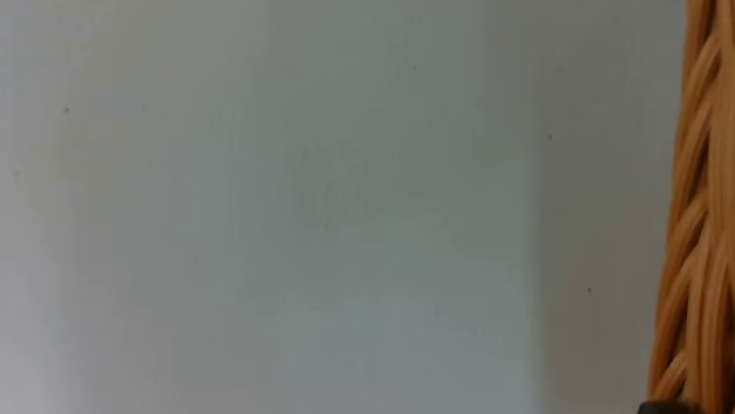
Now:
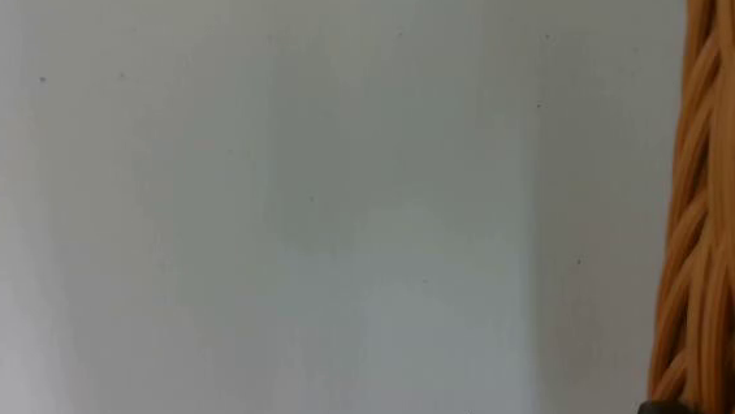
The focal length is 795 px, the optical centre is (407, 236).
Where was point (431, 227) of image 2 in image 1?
[442, 254]
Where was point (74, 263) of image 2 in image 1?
[93, 288]
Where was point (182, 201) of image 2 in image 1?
[200, 228]
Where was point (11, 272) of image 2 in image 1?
[31, 297]
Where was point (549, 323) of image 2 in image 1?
[559, 351]
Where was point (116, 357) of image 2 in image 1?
[132, 381]
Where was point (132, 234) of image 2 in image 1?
[150, 261]
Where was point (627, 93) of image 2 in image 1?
[637, 123]
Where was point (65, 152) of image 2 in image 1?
[87, 180]
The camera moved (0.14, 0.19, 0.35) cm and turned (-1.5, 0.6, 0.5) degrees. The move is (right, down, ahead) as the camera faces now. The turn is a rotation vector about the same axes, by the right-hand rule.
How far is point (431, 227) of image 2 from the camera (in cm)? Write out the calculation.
Same point in image 1: (442, 254)
Lens distortion: small
Without the rotation = (442, 254) rotated by (1.5, -0.6, -0.5) degrees = (434, 233)
Shift in y = 233 - 227 = 6 px, too small to triangulate
Depth by eye ≈ 25.6 cm
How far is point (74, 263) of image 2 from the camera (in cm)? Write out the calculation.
Same point in image 1: (93, 288)
Lens distortion: small
Without the rotation = (93, 288) rotated by (1.5, -0.6, -0.5) degrees = (84, 270)
Shift in x = 84 - 74 = 10 px
Pixels from centre = 84 - 407 = -323 px
Depth = (focal length · move right - pixels from centre · move ahead) / shift = (795 · 0.14 - (-323) · 0.35) / 10 = (111.3 - (-113.05)) / 10 = 224.35 / 10 = 22.4 cm
